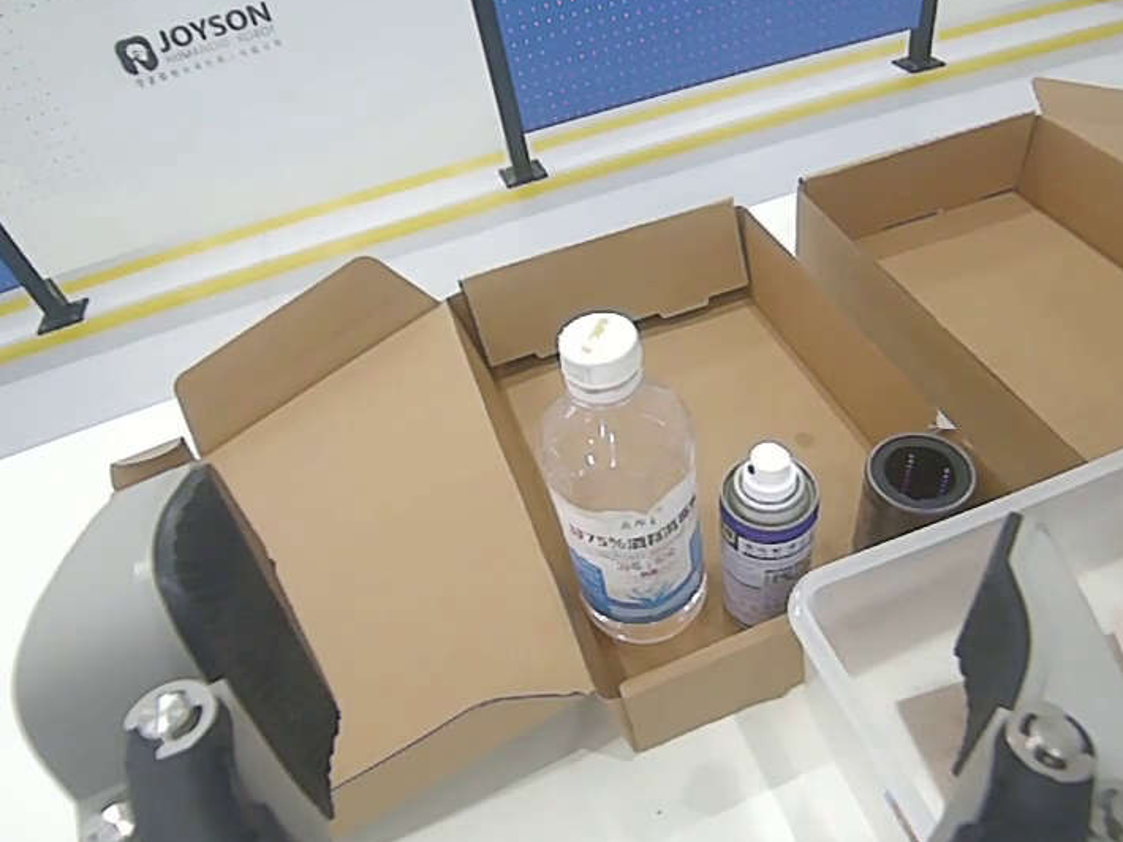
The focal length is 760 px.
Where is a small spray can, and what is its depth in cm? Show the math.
Position in the image: (769, 505)
Edges: (722, 534), (813, 534)
Span in the image = 813 - 722 = 91 px
Physical span: about 4.0 cm
Distance from the camera = focal length * physical span / span in the image = 760 * 4.0 / 91 = 33.4 cm
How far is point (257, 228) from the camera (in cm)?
232.3
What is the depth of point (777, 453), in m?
0.327
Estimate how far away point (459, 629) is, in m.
0.352
